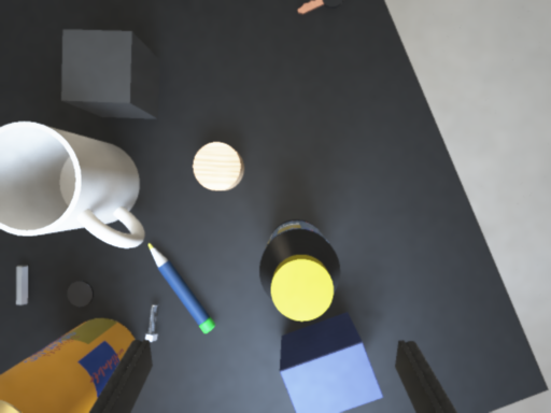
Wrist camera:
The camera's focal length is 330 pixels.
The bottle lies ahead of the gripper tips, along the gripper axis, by 2.0in.
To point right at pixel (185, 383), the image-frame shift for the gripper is down.
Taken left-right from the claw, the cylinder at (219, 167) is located 1.8in to the left.
